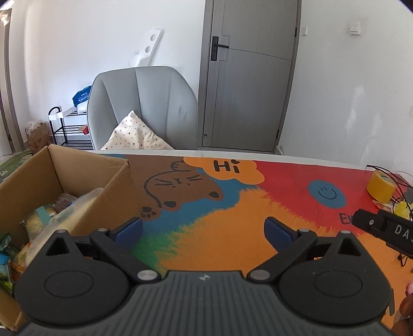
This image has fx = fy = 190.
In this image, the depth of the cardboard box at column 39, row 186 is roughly 20.0 centimeters.
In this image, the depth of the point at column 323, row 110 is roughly 109.5 centimeters.
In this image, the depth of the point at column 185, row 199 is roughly 30.1 centimeters.
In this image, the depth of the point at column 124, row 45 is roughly 136.8 centimeters.
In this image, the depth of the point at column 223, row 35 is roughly 134.7 centimeters.
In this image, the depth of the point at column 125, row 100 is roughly 70.0 centimeters.
